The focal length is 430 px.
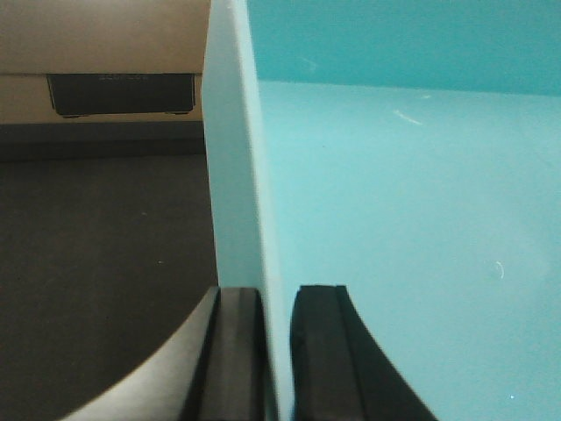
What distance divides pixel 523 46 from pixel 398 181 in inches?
4.56

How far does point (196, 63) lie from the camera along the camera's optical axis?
30.42 inches

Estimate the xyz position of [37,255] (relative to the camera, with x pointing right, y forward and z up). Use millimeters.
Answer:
(-345, 643, -93)

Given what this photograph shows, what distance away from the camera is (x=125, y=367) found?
0.520 metres

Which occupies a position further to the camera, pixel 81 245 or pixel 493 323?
pixel 81 245

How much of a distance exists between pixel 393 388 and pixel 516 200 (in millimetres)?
223

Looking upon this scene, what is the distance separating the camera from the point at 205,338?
0.287 ft

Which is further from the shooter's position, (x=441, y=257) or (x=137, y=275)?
(x=137, y=275)

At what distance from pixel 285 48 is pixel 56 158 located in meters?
0.670

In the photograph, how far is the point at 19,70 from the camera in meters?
0.695

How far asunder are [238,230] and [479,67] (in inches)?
7.80

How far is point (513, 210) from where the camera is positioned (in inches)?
10.00

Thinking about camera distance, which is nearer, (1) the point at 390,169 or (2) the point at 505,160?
(1) the point at 390,169

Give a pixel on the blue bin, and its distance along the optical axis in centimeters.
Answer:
(394,220), 22.9 centimeters

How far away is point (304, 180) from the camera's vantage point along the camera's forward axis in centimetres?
22.7

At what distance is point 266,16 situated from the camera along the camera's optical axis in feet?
0.688

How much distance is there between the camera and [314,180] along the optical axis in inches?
8.96

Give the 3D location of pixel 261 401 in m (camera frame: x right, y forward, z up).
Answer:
(-0.002, 0.079, -0.038)

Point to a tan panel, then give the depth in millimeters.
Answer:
[106,36], 708 millimeters
